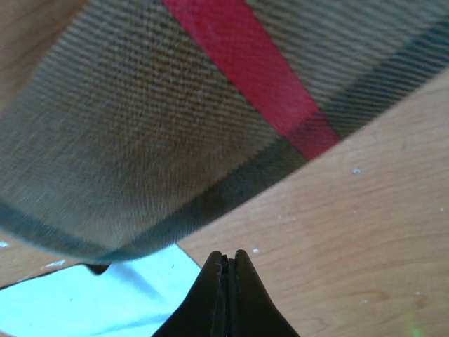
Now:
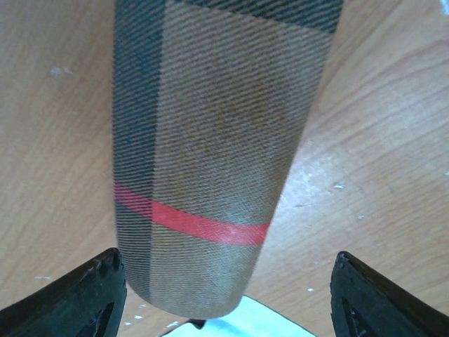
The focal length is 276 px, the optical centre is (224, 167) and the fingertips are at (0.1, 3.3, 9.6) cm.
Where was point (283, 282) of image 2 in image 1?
[228, 234]
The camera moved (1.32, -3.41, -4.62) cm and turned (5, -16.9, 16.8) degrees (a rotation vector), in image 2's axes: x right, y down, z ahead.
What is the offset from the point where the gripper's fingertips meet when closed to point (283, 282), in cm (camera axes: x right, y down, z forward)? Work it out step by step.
In image 1: (228, 234)
Lens distortion: small
With the camera's turn undone = (228, 234) rotated by (-5, 16.9, -16.8) degrees = (338, 248)
Parallax in x = 338 - 283 = 55 px
Pixels from centre = 338 - 224 = 114 px
Depth = (focal length * move right - pixels from centre * move ahead) / parallax = (276 * 1.32 - 114 * (-4.62)) / 55 = (364.32 - (-526.68)) / 55 = 891 / 55 = 16.2 cm
Right of the camera = (x - centre x) * depth / focal length = (283 - 224) * 16.2 / 276 = 3.5 cm
Down from the camera = (y - centre y) * depth / focal length = (282 - 167) * 16.2 / 276 = 6.8 cm
From the fingertips = (right, down, depth) - fingertips = (3.5, 6.8, 16.2) - (0.1, 3.3, 9.6) = (3.4, 3.5, 6.6) cm
Between the fingers? no
